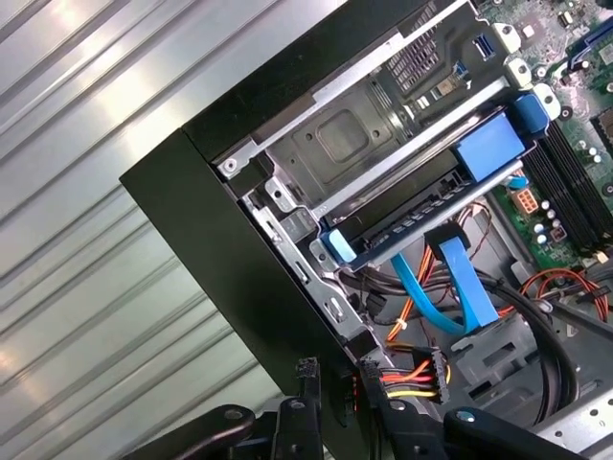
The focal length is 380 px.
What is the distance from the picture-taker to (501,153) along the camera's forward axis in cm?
17.7

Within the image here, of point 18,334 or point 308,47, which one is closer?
point 308,47

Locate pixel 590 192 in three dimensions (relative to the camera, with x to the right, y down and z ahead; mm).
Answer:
(241, -36, 318)

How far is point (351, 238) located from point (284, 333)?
0.06 meters

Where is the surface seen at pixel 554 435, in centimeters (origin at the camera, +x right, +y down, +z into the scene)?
(12.7, 10.3, 19.2)

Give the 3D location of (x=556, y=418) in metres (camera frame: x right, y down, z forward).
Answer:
(0.130, 0.095, 0.194)

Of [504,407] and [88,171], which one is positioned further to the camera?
[88,171]

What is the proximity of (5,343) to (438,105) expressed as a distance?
1.448 ft

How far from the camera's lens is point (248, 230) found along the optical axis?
0.17 m

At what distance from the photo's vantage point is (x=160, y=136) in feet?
1.11

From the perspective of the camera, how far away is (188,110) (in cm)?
33.4

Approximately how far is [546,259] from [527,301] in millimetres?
78

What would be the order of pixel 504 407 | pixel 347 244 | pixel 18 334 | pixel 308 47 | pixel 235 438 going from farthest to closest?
pixel 18 334, pixel 504 407, pixel 347 244, pixel 308 47, pixel 235 438

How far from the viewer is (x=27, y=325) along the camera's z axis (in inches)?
14.18

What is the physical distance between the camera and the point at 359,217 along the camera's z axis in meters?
0.19

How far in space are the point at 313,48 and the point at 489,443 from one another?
0.15m

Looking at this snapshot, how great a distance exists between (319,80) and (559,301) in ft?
0.95

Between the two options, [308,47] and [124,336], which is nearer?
[308,47]

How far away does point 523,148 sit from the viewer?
0.581 ft

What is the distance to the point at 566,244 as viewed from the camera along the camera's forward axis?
329mm

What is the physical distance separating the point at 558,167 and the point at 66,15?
1.435 feet

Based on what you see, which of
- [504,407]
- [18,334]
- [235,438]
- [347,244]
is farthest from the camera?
[18,334]

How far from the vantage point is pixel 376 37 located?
6.10 inches
